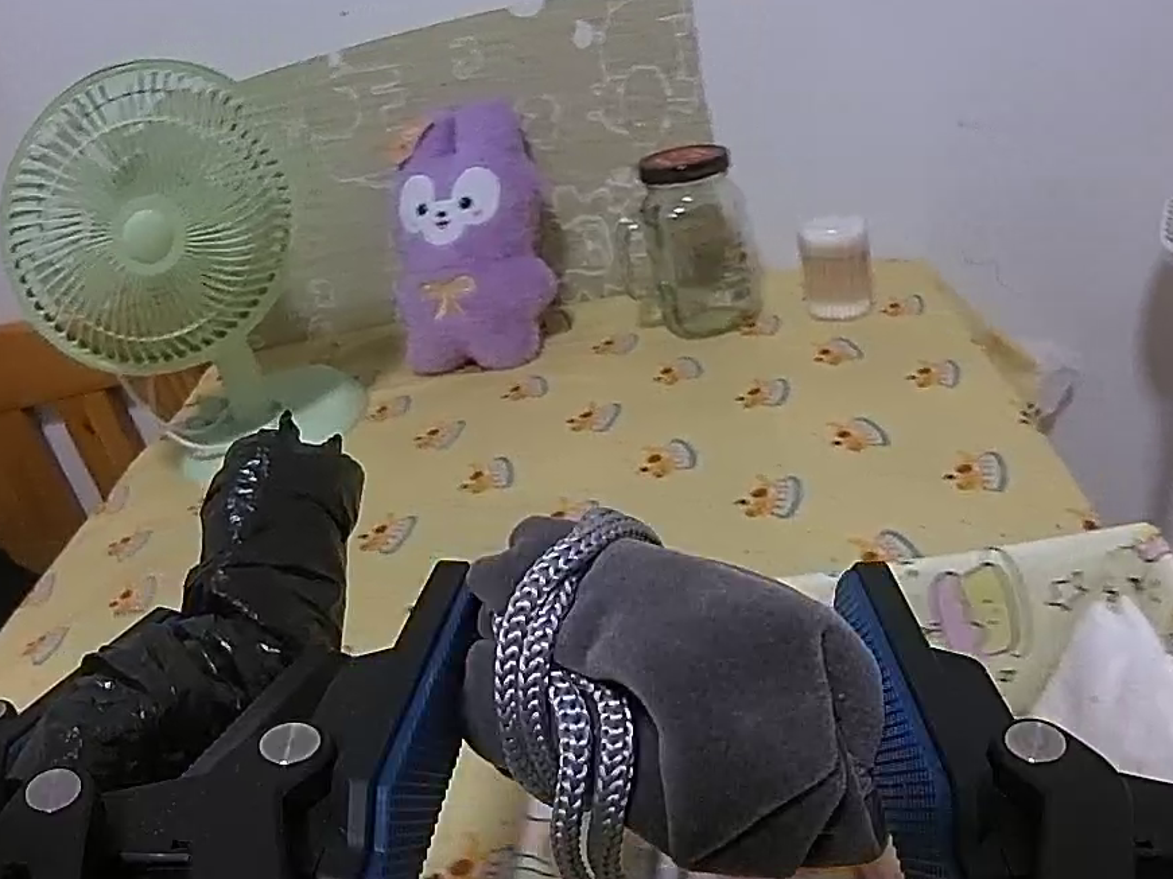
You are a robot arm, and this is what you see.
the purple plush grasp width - 11.7 centimetres
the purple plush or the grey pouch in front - the grey pouch
